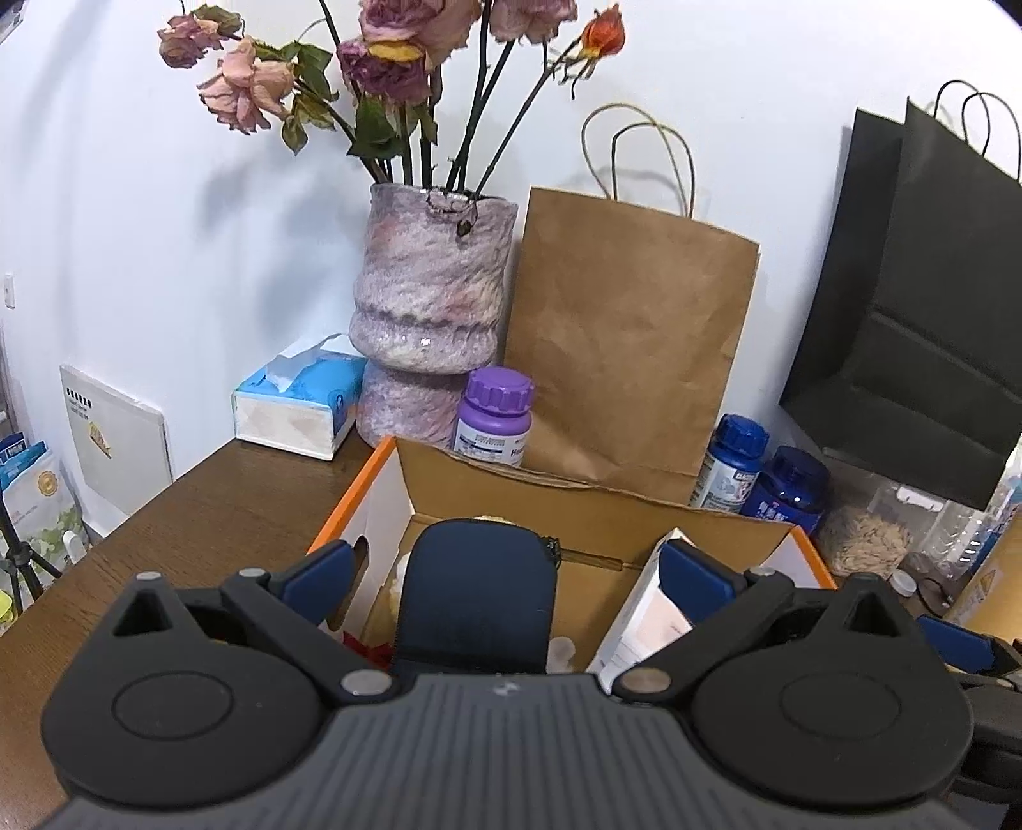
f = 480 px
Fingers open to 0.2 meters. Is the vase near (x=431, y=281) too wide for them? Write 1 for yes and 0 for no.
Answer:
0
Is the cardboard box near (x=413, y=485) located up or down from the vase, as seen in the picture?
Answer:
down
